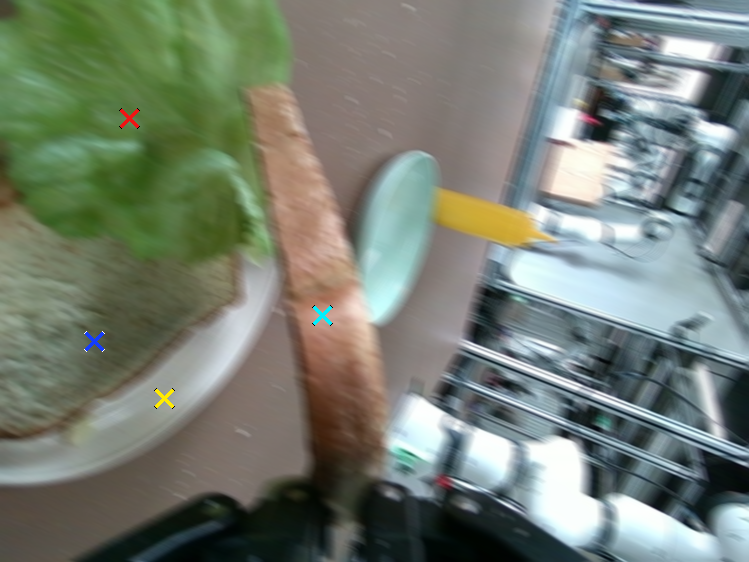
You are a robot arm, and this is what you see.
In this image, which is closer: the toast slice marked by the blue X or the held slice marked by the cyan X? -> the held slice
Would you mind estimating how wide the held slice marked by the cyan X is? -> 0.016 m
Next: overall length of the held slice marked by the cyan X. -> 0.118 m
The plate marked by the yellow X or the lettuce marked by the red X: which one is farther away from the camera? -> the plate
